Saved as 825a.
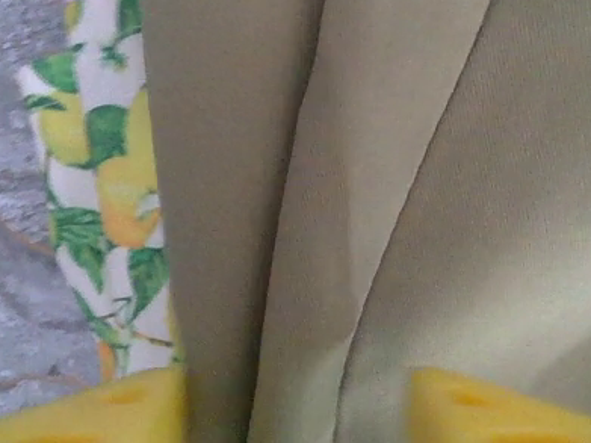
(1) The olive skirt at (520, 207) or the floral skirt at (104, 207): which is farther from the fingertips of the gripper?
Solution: the floral skirt
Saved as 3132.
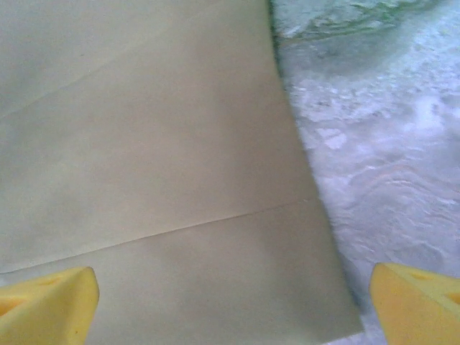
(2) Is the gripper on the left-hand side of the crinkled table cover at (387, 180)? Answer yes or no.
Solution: yes
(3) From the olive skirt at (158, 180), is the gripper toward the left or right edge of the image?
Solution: right
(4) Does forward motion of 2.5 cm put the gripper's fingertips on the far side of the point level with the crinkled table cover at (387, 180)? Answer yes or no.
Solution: no
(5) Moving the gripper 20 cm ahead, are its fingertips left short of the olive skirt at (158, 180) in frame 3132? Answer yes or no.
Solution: no
